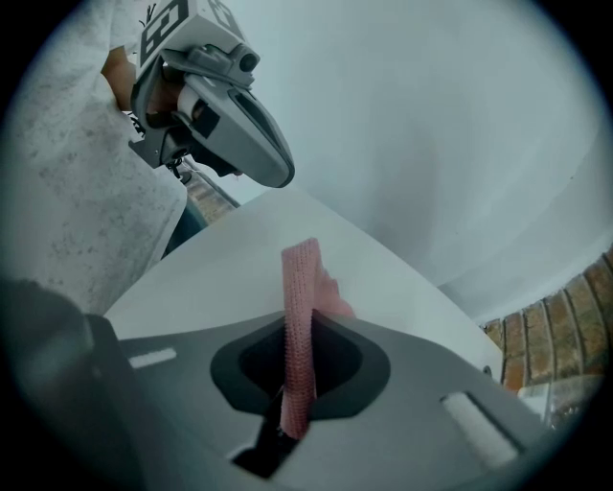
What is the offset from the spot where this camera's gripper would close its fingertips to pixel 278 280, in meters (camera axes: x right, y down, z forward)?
(-0.024, -0.010, 0.042)

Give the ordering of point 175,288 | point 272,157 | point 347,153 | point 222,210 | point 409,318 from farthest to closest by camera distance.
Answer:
point 222,210
point 347,153
point 409,318
point 175,288
point 272,157

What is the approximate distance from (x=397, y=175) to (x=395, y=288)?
0.773 feet

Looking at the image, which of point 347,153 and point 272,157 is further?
point 347,153

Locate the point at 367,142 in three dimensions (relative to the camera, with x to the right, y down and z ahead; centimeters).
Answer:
(13.3, -21.7, 27.3)

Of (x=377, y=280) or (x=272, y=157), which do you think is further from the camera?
(x=377, y=280)

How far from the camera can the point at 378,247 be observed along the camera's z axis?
202 millimetres

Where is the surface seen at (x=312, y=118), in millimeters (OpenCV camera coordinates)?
(14, -328, 323)

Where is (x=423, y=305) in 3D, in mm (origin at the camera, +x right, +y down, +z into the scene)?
(160, 90, 157)

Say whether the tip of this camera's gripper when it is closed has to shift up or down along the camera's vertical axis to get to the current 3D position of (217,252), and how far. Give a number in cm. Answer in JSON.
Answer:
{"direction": "up", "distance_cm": 3.8}

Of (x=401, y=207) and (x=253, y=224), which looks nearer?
(x=253, y=224)

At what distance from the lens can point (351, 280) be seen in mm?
163

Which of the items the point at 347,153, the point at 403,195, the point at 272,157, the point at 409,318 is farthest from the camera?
the point at 347,153

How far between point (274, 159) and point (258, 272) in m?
0.113

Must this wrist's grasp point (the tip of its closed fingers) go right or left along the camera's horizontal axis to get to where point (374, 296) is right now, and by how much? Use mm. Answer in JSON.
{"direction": "right", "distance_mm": 85}

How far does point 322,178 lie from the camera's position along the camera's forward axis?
38.9 centimetres

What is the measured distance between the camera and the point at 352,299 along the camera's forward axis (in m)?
0.149

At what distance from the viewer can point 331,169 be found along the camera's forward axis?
35.8 centimetres

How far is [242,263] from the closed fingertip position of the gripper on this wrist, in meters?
0.085

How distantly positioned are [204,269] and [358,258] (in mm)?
188

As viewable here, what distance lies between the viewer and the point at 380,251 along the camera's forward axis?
198 mm

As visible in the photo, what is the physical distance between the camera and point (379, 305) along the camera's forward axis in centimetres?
15.0

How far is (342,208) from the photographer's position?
0.391 m

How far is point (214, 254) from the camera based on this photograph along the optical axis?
0.499 ft

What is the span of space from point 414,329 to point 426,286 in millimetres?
75

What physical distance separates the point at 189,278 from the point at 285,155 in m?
0.158

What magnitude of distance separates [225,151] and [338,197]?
33.5 centimetres
